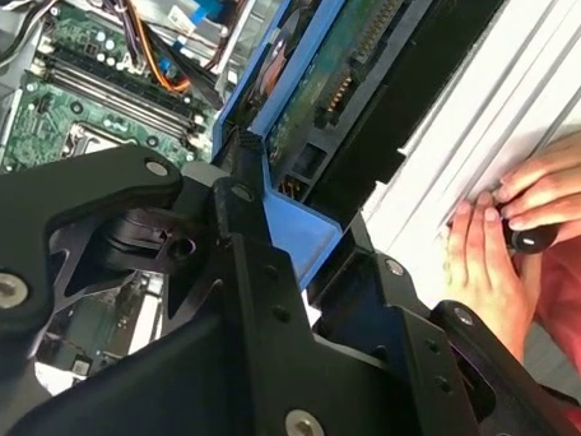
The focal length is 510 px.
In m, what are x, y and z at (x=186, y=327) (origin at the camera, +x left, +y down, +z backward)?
(0.017, 0.018, -0.083)

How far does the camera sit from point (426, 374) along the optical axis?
0.090 meters

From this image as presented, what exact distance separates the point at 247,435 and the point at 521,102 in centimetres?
52.6

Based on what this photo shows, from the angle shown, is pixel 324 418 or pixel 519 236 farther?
pixel 519 236

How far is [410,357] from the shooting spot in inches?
3.65

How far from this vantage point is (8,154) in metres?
0.470

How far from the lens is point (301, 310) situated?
0.291 ft

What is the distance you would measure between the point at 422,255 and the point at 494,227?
89mm

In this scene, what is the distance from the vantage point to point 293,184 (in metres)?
0.139

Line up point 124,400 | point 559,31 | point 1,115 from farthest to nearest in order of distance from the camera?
point 559,31
point 1,115
point 124,400

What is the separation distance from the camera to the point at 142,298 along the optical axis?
1.771 feet

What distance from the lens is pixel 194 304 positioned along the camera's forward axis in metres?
0.103

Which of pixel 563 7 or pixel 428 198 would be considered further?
pixel 428 198

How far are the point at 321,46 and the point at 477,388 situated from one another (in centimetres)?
10.1

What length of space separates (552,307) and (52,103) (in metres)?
0.659

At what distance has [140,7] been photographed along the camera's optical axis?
1.436ft

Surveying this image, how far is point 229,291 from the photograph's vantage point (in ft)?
0.289

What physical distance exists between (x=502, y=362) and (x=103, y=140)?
1.414ft

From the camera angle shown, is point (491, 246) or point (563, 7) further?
point (491, 246)

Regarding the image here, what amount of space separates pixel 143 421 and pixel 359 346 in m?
0.061

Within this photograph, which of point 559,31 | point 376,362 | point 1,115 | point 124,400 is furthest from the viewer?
point 559,31

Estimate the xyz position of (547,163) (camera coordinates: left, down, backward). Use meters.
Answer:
(-0.245, -0.052, -0.497)

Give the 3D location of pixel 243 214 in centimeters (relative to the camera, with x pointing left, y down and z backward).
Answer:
(1.0, -0.1, -11.2)
